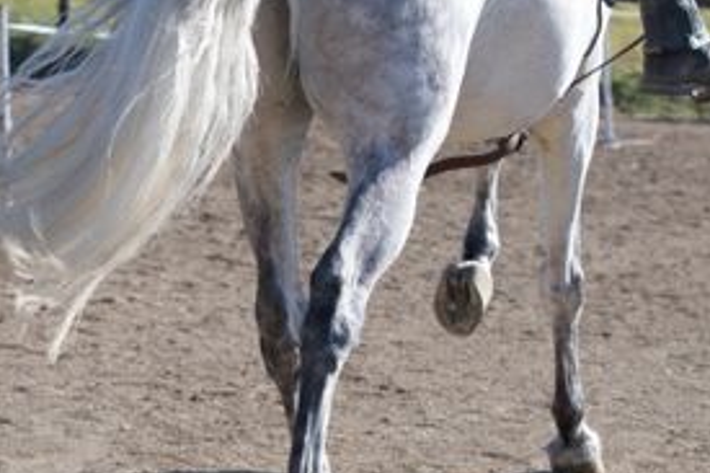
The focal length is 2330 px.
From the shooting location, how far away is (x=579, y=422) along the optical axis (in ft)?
27.1

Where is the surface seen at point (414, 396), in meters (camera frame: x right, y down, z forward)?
(0.24, 0.66, 9.55)

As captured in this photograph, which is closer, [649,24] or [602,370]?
[649,24]

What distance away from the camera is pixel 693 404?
957 centimetres

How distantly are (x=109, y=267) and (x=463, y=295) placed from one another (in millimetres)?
2468

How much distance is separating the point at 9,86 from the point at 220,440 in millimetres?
2592

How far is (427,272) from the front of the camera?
12.6 metres

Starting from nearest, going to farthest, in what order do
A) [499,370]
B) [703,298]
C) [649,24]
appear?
[649,24] < [499,370] < [703,298]

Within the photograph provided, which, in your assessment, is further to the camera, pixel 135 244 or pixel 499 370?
pixel 499 370

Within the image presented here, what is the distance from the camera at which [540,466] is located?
27.6ft

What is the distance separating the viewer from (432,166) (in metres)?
7.62

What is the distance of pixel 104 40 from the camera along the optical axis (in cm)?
641

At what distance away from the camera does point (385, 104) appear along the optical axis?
638 cm

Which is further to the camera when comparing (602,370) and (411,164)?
(602,370)

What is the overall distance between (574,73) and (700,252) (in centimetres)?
617

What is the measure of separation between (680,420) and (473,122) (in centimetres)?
259

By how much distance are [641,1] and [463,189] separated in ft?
25.4

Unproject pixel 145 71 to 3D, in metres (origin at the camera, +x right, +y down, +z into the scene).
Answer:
(-0.55, -0.44, 6.15)

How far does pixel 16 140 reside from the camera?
6.52 metres

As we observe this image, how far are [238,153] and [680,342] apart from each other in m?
4.29

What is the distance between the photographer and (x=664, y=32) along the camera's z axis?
819 centimetres

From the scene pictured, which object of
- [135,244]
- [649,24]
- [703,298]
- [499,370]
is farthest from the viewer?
[703,298]

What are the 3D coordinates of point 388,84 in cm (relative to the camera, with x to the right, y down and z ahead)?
(9, -41, 636)
